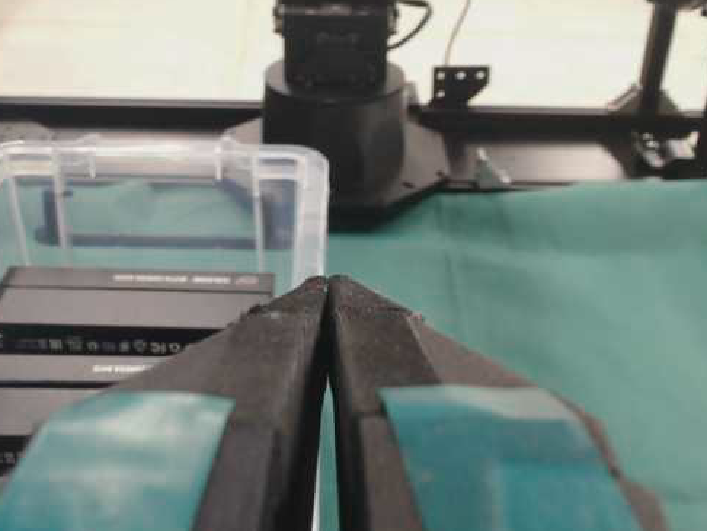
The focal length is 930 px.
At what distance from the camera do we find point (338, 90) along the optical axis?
807 millimetres

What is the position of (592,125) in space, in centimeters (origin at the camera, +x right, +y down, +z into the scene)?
(25.4, -14.9, 99.6)

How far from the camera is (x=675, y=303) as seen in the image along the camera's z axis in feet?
2.366

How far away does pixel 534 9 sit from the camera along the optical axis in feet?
11.619

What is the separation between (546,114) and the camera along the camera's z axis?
990 millimetres

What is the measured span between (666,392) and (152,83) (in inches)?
115.10

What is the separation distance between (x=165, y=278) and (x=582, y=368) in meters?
0.431

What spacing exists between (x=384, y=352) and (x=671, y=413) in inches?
1.35

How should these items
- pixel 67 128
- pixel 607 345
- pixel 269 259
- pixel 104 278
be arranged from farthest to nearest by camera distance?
pixel 67 128 > pixel 269 259 > pixel 104 278 > pixel 607 345

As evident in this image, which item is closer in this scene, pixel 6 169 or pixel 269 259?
pixel 6 169

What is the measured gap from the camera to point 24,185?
53.9cm

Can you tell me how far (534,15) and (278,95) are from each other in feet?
9.495

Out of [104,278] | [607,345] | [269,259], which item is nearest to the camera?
[607,345]

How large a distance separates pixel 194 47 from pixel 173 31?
19.8 centimetres

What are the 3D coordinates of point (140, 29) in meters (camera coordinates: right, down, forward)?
(-0.769, -0.852, 3.314)

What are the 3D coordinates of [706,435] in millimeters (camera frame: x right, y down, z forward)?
(35, 17, 94)

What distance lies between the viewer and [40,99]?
40.18 inches

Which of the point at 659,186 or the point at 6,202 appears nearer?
the point at 6,202

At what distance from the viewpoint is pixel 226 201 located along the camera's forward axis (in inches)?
21.75

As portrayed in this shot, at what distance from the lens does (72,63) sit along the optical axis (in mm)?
3008

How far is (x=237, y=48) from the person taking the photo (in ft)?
10.453

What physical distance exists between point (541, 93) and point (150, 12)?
1.568 metres
